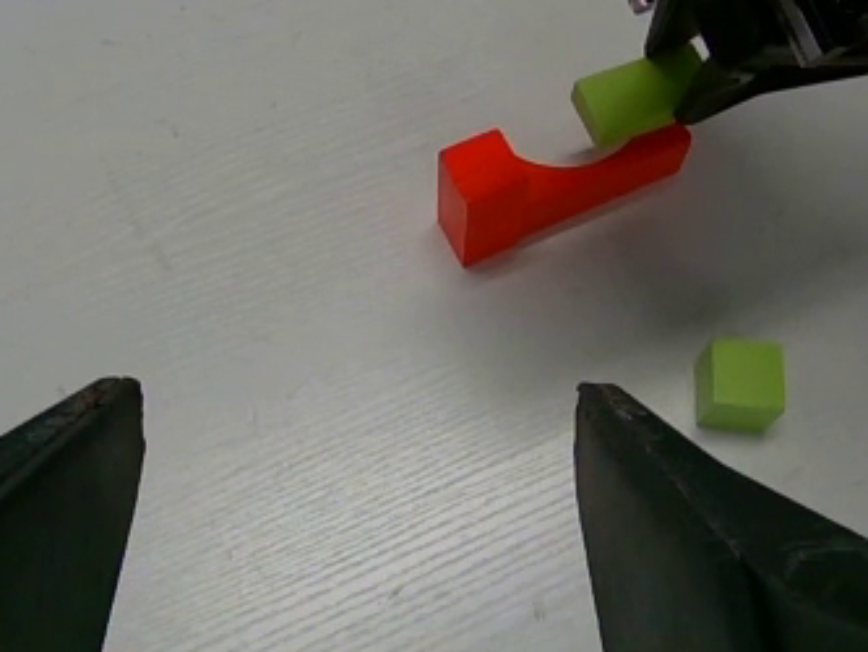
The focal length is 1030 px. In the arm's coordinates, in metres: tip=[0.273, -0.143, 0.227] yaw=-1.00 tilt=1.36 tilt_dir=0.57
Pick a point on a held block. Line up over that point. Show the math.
Held block: at (632, 95)
Spot straight below the gripper: (372, 635)
Error right in the image: about 0.095 m
Error up in the image: about 0.184 m
Image right, in the arm's axes = (cos(yaw), sin(yaw)) = (cos(-1.00), sin(-1.00)) = (0.540, -0.841)
Image up, in the arm's axes = (-sin(yaw), cos(yaw)) = (0.841, 0.540)
Move = error right * image right + error up * image up = 0.095 * (0.540, -0.841) + 0.184 * (0.841, 0.540) = (0.206, 0.019) m
Goal = tip + move = (0.273, -0.143) + (0.206, 0.019) = (0.479, -0.124) m
Distance to move = sqrt(0.206^2 + 0.019^2) = 0.207 m
Lined up before moving (within 0.02 m)? 0.207 >= 0.02, so no
